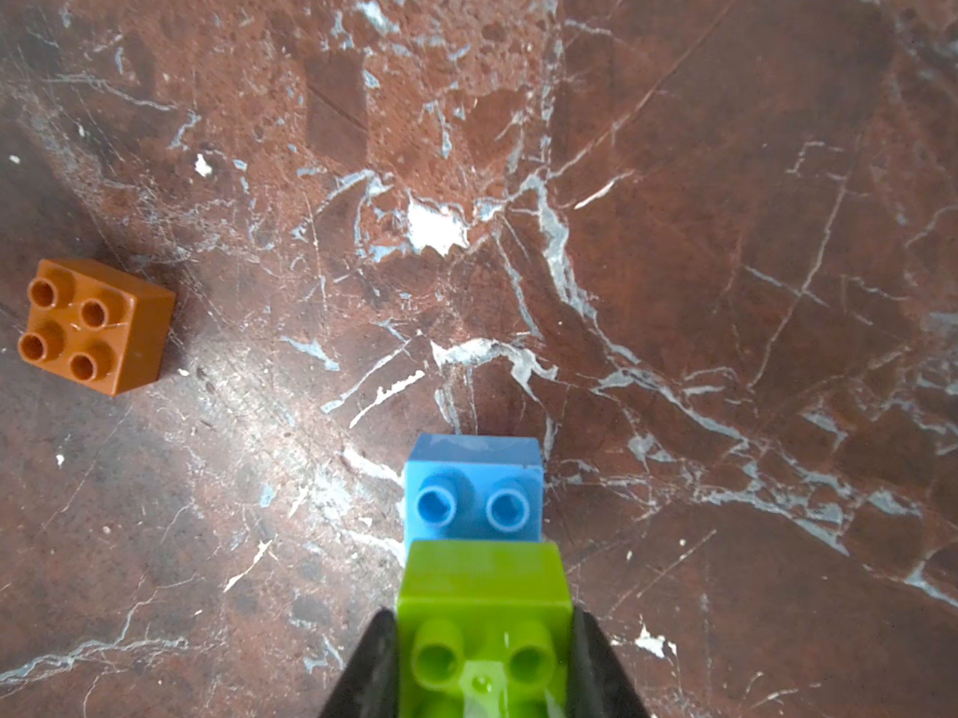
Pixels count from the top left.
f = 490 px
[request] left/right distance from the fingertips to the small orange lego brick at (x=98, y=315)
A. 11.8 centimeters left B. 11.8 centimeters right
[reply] A. 11.8 centimeters left
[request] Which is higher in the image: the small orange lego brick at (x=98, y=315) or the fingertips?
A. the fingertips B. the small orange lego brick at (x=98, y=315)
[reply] B. the small orange lego brick at (x=98, y=315)
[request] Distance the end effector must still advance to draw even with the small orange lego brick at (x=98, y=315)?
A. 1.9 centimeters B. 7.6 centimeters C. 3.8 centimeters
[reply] B. 7.6 centimeters
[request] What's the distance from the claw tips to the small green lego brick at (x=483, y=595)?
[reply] 1.2 centimeters
